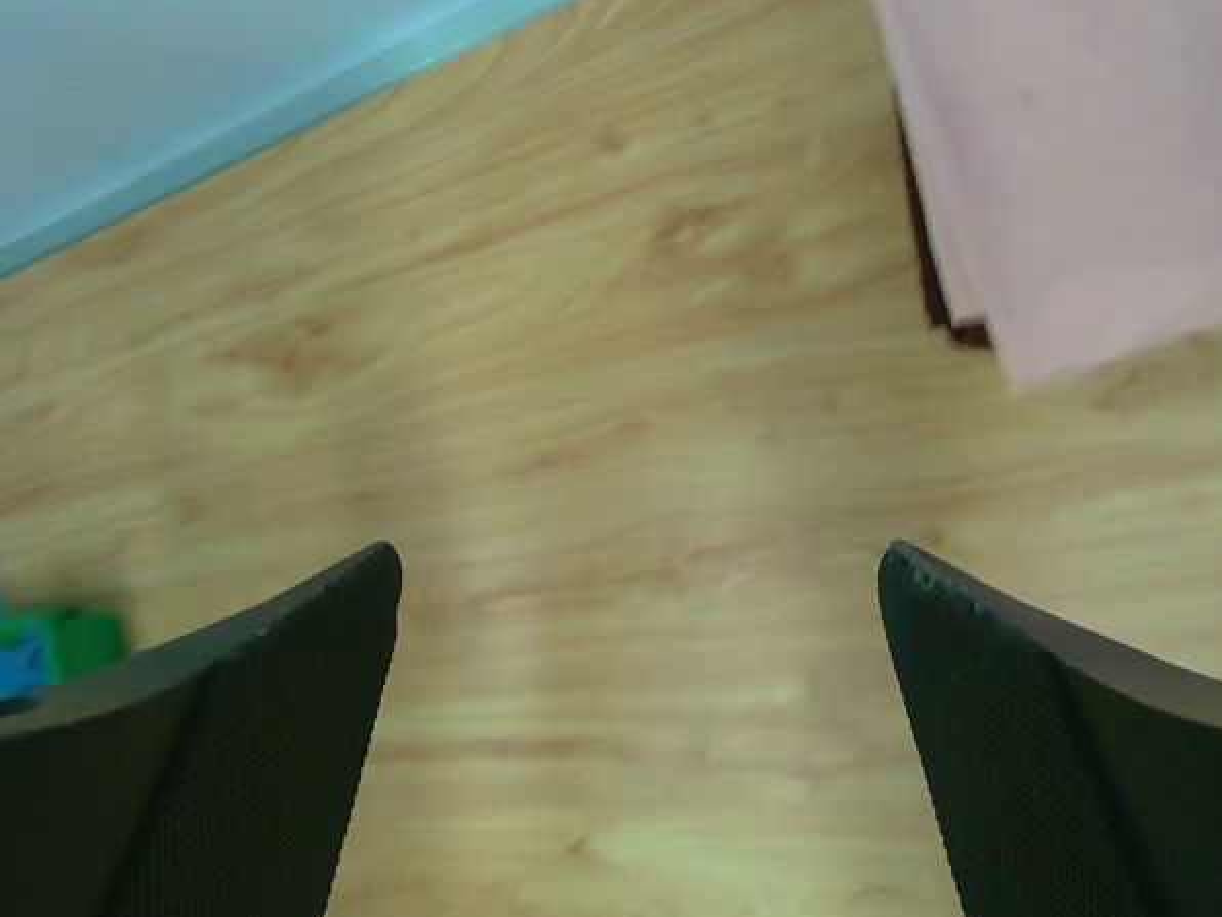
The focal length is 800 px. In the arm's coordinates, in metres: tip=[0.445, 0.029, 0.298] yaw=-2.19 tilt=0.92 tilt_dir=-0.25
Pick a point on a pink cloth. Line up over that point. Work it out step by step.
Pink cloth: at (1110, 117)
Going straight down, the gripper lands at: (881, 477)
Error right in the image: about 0.094 m
Error up in the image: about 0.141 m
Image right, in the arm's axes = (cos(yaw), sin(yaw)) = (cos(-2.19), sin(-2.19)) = (-0.580, -0.814)
Image up, in the arm's axes = (-sin(yaw), cos(yaw)) = (0.814, -0.580)
Move = error right * image right + error up * image up = 0.094 * (-0.580, -0.814) + 0.141 * (0.814, -0.580) = (0.060, -0.158) m
Goal = tip + move = (0.445, 0.029) + (0.060, -0.158) = (0.505, -0.129) m
Distance to move = sqrt(0.060^2 + (-0.158)^2) = 0.169 m
Lined up before moving (within 0.02 m)? 0.169 >= 0.02, so no
